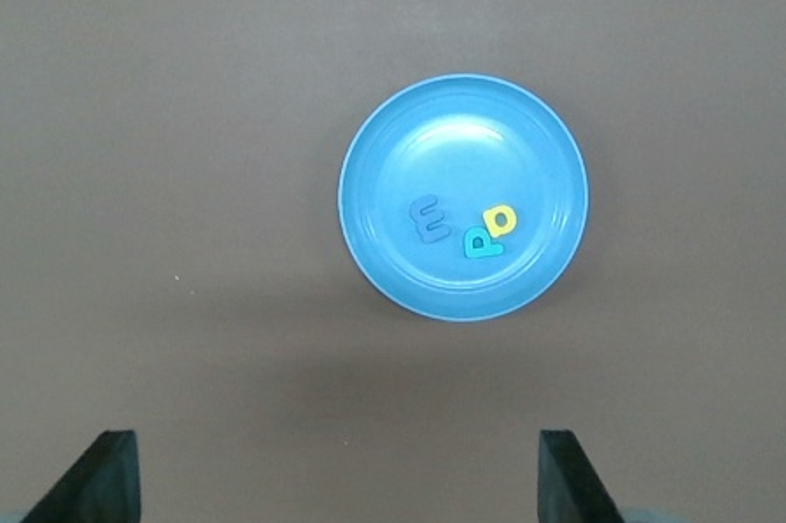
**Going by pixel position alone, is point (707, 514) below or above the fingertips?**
below

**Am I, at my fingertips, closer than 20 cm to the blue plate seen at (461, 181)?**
no

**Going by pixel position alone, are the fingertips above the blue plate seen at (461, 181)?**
no

